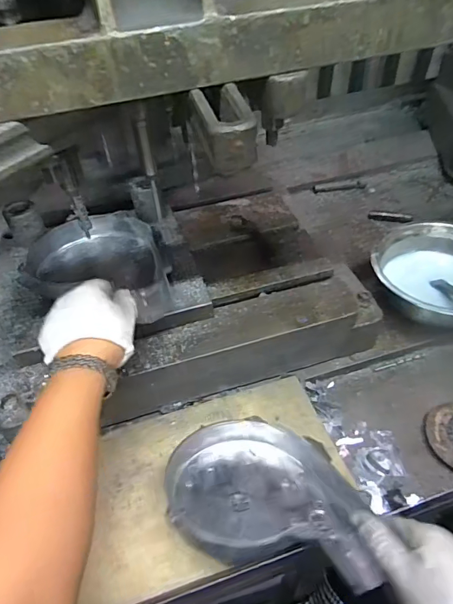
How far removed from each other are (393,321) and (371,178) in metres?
0.419

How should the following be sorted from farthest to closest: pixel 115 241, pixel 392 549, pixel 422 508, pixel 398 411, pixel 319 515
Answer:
pixel 115 241 → pixel 398 411 → pixel 422 508 → pixel 319 515 → pixel 392 549

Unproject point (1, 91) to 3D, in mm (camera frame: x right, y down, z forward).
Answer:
(-128, -118, 255)

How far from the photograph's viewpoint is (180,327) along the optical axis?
1.600 feet

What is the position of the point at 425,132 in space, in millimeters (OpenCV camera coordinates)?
(476, -398, 1054)

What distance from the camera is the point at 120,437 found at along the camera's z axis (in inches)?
18.07

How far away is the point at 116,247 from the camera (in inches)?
22.29

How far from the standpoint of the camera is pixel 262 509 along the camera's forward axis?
367mm

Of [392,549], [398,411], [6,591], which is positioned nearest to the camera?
[6,591]

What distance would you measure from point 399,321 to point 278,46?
1.379 feet

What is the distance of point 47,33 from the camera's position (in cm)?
26.5

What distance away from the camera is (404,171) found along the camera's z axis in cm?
92.5

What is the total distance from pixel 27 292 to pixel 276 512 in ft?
1.221

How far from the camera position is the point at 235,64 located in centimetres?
28.6

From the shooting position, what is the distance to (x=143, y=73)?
27.2 cm

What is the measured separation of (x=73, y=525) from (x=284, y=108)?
0.322 m

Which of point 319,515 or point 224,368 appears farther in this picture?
point 224,368

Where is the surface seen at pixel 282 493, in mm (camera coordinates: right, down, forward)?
(54, 184, 384)

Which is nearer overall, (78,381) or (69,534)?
(69,534)

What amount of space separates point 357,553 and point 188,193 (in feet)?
1.767

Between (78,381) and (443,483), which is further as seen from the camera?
(443,483)

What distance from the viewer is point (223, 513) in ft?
1.186

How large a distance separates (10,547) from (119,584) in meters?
0.158
